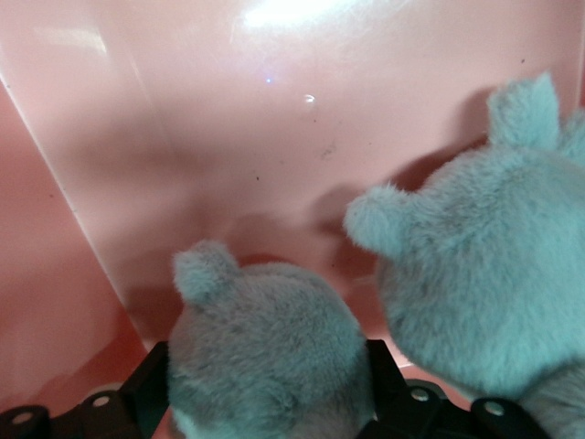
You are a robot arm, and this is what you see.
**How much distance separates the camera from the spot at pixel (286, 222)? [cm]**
15.8

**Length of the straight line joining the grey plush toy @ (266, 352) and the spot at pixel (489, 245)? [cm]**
7.6

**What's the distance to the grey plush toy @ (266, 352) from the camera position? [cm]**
11.6

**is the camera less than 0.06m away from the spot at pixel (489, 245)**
no

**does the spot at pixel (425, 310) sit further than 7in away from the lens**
no

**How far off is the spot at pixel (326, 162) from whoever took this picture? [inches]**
5.8

